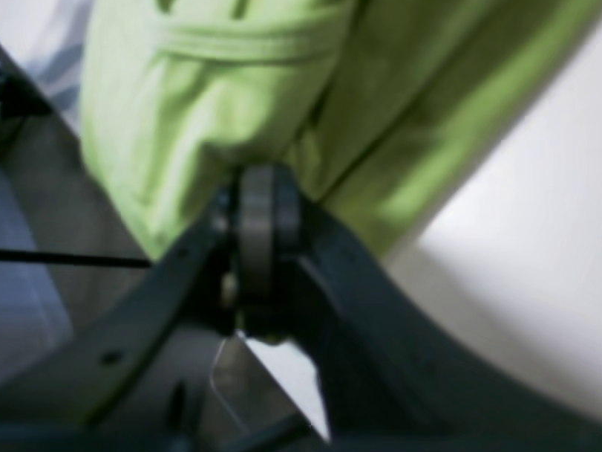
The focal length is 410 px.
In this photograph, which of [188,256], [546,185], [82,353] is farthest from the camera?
[546,185]

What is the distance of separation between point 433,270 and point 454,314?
0.046ft

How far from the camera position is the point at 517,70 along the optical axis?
120 millimetres

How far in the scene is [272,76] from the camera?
109 millimetres

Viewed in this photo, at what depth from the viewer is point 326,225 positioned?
0.094 metres

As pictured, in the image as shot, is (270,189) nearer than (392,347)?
No

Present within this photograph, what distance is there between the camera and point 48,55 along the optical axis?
28.6 centimetres

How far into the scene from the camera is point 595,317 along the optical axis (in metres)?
0.108

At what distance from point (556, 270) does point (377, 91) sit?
0.073 metres

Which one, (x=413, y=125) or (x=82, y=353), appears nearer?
(x=82, y=353)

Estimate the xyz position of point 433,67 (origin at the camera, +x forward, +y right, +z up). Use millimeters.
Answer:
(128, 41, 49)

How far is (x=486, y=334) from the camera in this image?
12.2cm

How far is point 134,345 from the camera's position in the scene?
0.195 ft

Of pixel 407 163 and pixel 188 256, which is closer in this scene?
pixel 188 256

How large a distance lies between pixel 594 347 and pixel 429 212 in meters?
0.053

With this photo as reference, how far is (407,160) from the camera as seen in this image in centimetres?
13.6

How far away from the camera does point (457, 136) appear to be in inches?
5.03

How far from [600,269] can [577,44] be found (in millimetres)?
59

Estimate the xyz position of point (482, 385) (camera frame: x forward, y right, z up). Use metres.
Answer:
(0.056, 0.024, -0.021)

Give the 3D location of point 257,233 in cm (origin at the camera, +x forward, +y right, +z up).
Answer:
(8.8, -1.0, -0.1)

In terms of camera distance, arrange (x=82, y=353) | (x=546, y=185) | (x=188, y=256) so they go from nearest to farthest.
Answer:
(x=82, y=353) < (x=188, y=256) < (x=546, y=185)

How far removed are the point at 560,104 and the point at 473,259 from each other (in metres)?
0.047

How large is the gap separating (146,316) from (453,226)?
0.314 ft
